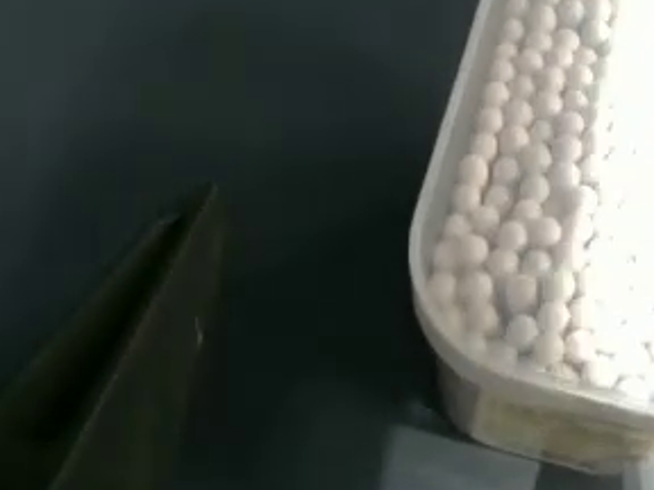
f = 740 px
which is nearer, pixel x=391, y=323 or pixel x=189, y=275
pixel x=189, y=275
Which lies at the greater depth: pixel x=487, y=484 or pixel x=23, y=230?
pixel x=23, y=230
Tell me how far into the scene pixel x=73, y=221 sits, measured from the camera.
8.3 in
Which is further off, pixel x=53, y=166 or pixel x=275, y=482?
pixel x=53, y=166
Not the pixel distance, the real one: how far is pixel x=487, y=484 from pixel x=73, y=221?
5.0 in
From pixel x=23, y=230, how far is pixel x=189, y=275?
4.5 in
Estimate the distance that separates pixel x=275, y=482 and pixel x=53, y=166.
4.2 in
